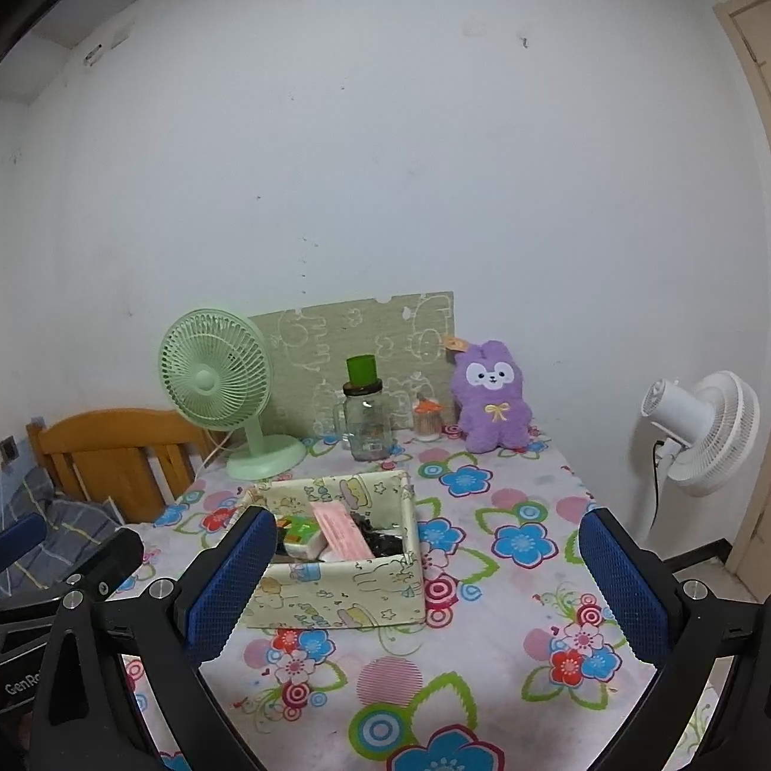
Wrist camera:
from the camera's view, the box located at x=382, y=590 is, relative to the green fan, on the right.
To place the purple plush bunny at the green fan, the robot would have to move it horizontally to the left in the image.
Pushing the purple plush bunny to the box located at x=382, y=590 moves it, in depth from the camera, closer
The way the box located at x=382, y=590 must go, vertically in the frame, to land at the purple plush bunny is up.
